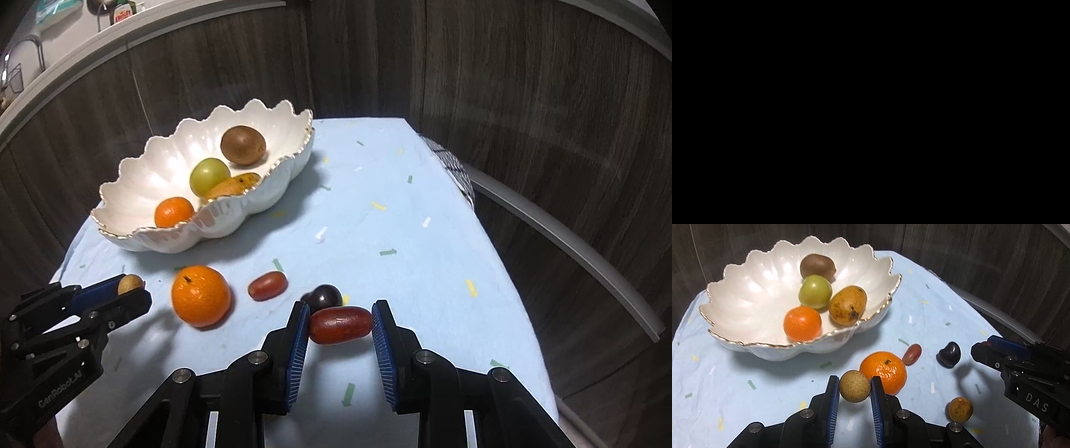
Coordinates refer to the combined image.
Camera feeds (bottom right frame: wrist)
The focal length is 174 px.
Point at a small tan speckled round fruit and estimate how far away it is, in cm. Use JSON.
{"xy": [855, 386], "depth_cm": 10.7}
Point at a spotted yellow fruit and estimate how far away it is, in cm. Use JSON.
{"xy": [847, 305], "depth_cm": 20.0}
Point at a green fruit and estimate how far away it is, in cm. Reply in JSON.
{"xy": [815, 291], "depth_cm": 21.7}
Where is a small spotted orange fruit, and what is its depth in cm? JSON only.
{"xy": [960, 409], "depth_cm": 13.4}
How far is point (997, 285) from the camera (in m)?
0.345
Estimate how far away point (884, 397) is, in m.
0.090
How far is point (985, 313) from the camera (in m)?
0.416
